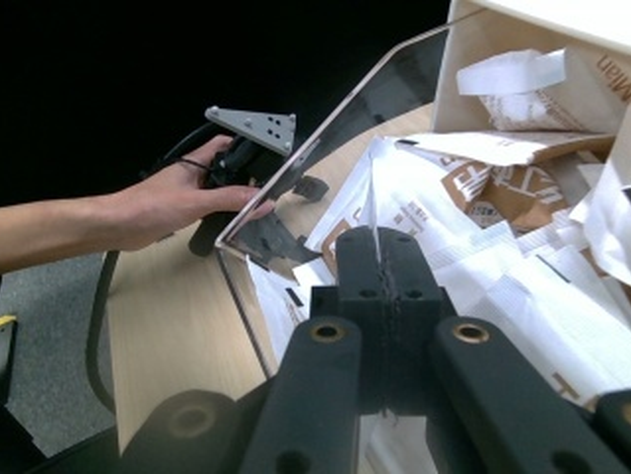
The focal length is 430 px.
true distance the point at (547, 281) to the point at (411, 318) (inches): 1.5
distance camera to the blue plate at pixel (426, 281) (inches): Blue plate not visible
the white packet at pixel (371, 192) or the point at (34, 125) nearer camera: white packet at pixel (371, 192)
